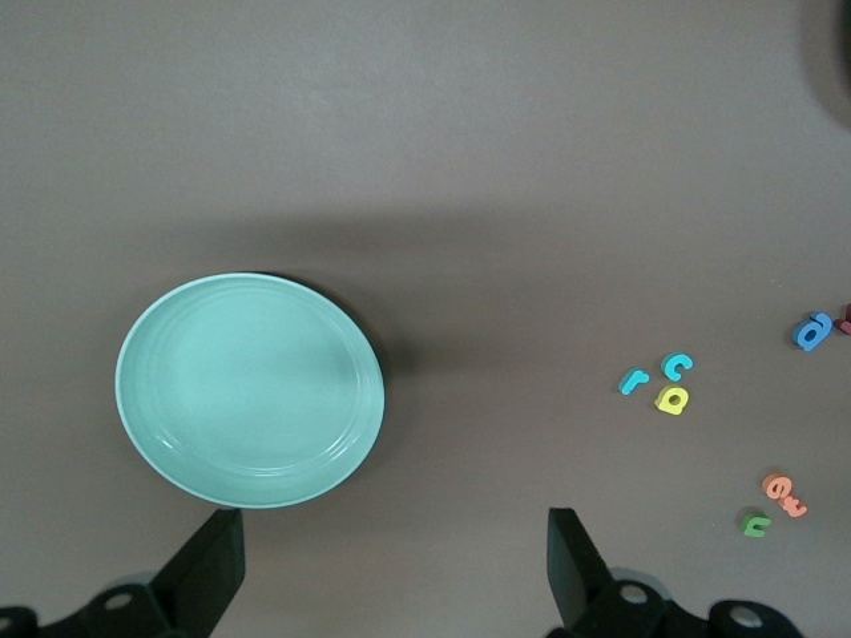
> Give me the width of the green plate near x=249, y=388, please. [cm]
That'd be about 19.8 cm.
